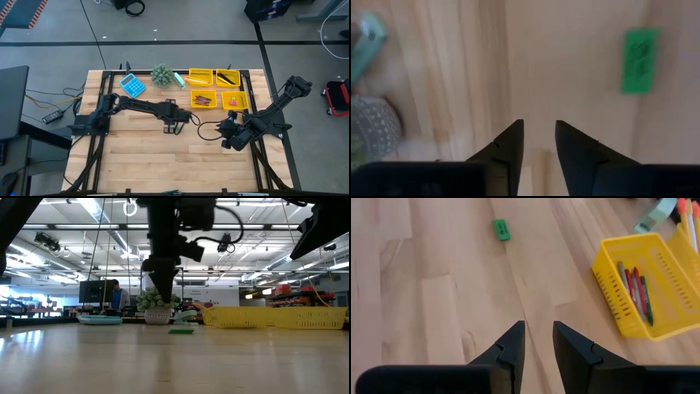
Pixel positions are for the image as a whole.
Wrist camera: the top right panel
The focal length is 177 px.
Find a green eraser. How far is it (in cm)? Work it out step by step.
Position in the image: (639, 59)
Endpoints: (637, 93), (642, 28)
Size in the image = √((642 − 637)² + (93 − 28)²) = 65 px
Actual size ≈ 5.0 cm
Depth = focal length × actual size / size in the image = 177 × 5.0 / 65 = 13.6 cm
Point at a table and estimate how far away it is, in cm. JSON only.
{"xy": [569, 64], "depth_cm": 15.5}
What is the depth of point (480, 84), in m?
0.19
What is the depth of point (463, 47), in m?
0.18
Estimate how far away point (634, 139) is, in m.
0.15
